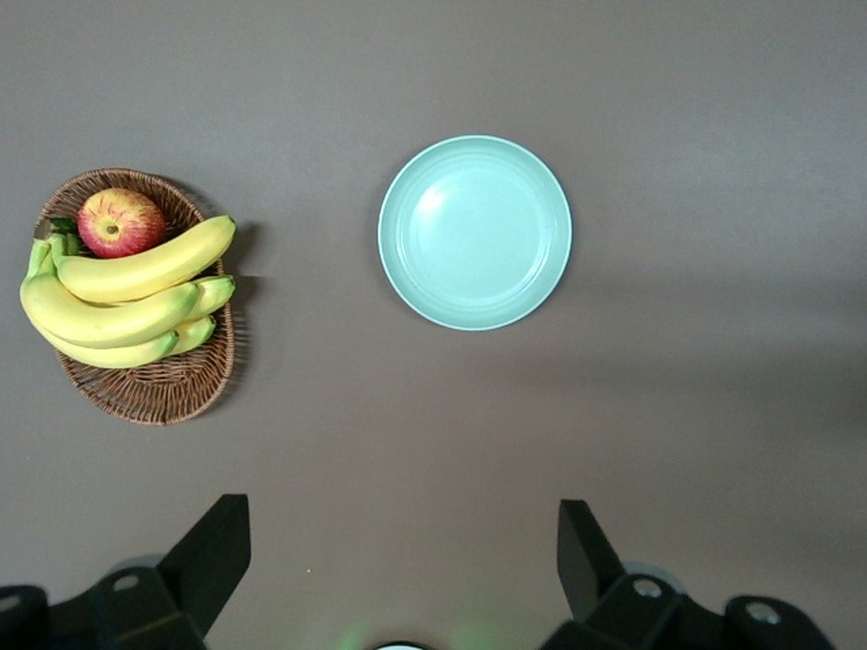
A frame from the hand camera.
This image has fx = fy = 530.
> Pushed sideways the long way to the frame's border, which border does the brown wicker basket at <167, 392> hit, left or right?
right
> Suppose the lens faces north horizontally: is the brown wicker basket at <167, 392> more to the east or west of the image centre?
west
